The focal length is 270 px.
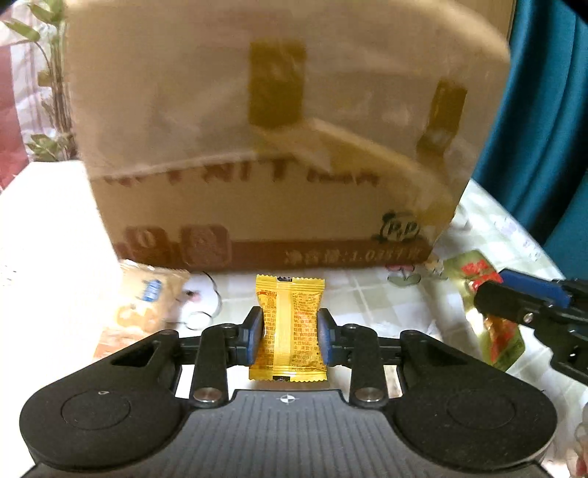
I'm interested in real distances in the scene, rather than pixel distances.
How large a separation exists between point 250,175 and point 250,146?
0.020m

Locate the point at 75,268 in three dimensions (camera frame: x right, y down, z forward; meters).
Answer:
(-0.186, 0.018, 0.190)

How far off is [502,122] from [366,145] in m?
0.554

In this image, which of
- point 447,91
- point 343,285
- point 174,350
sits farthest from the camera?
point 343,285

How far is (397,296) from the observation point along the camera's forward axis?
0.209 metres

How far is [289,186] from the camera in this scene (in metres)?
0.168

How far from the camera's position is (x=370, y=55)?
114mm

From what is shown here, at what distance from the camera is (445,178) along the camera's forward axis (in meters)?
0.174

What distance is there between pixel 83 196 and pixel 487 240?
51.7 cm

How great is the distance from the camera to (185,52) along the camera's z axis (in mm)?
101

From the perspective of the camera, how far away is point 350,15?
97 millimetres

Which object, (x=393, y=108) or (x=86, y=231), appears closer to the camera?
(x=393, y=108)

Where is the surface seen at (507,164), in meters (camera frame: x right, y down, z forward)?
(0.512, -0.191, 0.458)

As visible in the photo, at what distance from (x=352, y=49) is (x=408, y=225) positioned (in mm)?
141

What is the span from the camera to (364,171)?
0.167 metres

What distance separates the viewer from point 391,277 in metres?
0.225

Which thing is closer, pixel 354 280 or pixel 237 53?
pixel 237 53

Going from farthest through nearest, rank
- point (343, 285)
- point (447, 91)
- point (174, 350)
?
1. point (343, 285)
2. point (447, 91)
3. point (174, 350)

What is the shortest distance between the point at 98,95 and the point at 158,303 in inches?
5.07

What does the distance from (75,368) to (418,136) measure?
0.272 m

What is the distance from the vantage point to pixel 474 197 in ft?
1.253

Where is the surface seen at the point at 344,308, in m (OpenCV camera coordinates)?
(0.043, 0.045, 0.197)

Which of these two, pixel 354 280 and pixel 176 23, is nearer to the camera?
pixel 176 23
